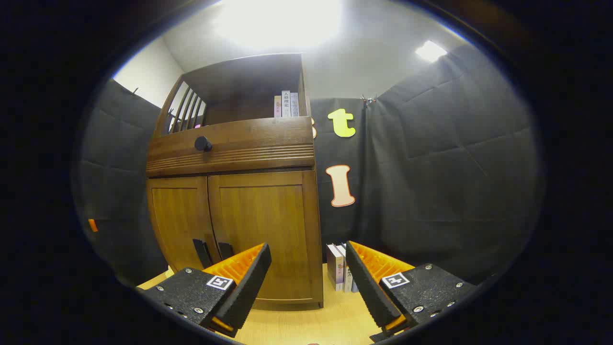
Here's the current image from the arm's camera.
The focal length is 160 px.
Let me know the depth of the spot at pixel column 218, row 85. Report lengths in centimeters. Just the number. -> 57
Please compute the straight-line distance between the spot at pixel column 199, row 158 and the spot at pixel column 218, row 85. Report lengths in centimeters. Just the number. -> 59
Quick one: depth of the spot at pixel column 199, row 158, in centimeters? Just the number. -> 33
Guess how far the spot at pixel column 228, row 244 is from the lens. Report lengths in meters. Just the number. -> 0.31
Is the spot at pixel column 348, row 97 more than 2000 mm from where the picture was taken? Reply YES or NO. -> NO
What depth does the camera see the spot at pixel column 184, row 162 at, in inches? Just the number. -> 12
